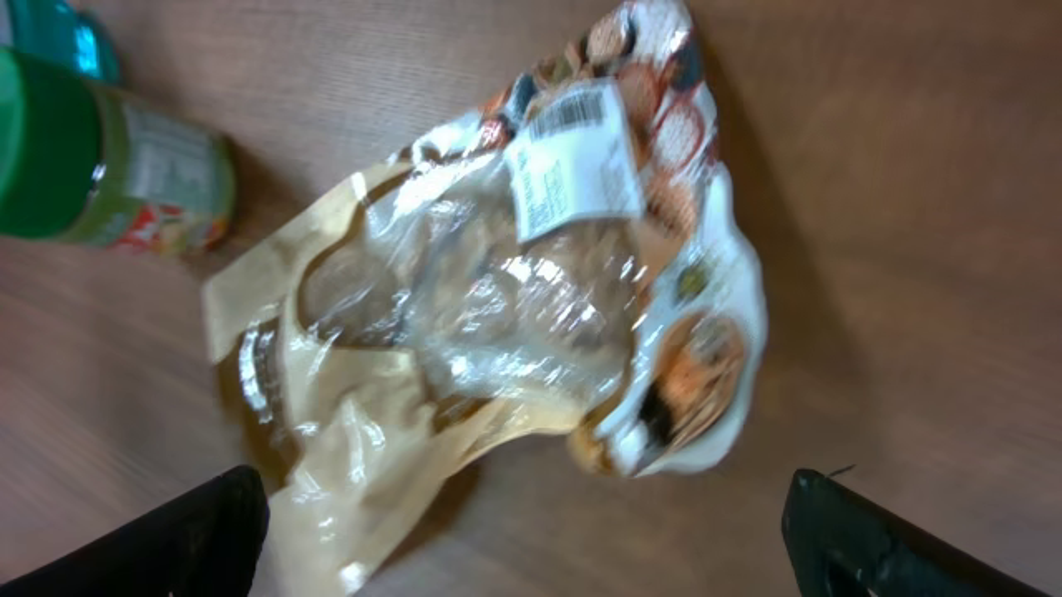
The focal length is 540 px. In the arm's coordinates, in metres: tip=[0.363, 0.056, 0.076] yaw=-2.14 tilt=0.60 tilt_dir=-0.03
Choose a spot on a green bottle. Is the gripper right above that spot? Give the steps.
Green bottle: pixel (116, 173)
Spot straight below the gripper: (616, 422)
Error right in the picture ~ -0.175 m
Error up in the picture ~ 0.088 m
Picture right, in the arm's axes = (cos(yaw), sin(yaw)) = (cos(-2.14), sin(-2.14)) = (-0.539, -0.842)
Picture up, in the arm's axes = (-sin(yaw), cos(yaw)) = (0.842, -0.539)
Move = error right * picture right + error up * picture up = -0.175 * (-0.539, -0.842) + 0.088 * (0.842, -0.539) = (0.168, 0.100) m
Target = tip + move = (0.363, 0.056) + (0.168, 0.100) = (0.531, 0.156) m
Length of the move = sqrt(0.168**2 + 0.100**2) = 0.196 m
Lined up (within 0.02 m)? 0.196 >= 0.02, so no
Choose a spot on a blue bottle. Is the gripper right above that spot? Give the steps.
Blue bottle: pixel (45, 30)
Spot straight below the gripper: (616, 422)
Error right in the picture ~ -0.281 m
Error up in the picture ~ 0.180 m
Picture right, in the arm's axes = (cos(yaw), sin(yaw)) = (cos(-2.14), sin(-2.14)) = (-0.539, -0.842)
Picture up, in the arm's axes = (-sin(yaw), cos(yaw)) = (0.842, -0.539)
Move = error right * picture right + error up * picture up = -0.281 * (-0.539, -0.842) + 0.180 * (0.842, -0.539) = (0.303, 0.140) m
Target = tip + move = (0.363, 0.056) + (0.303, 0.140) = (0.666, 0.196) m
Length of the move = sqrt(0.303**2 + 0.140**2) = 0.334 m
Lined up (within 0.02 m)? 0.334 >= 0.02, so no
